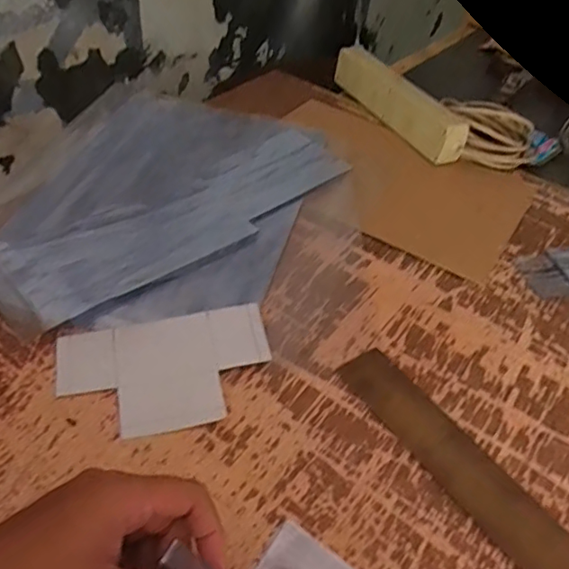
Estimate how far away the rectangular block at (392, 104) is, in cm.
80.7
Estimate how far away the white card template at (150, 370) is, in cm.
45.6
